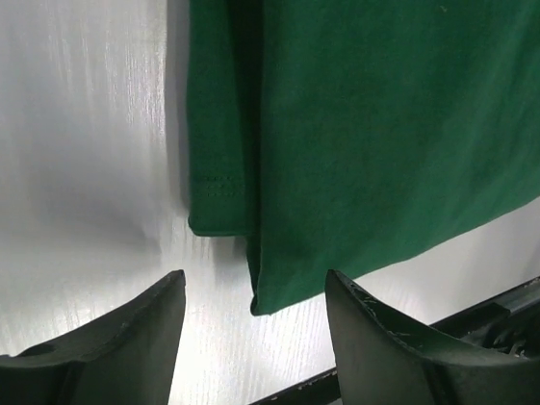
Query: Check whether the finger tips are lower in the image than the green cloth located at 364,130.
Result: Yes.
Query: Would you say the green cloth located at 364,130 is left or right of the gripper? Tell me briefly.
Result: right
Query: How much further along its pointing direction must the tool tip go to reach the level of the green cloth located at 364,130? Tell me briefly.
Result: 2.1 inches forward.
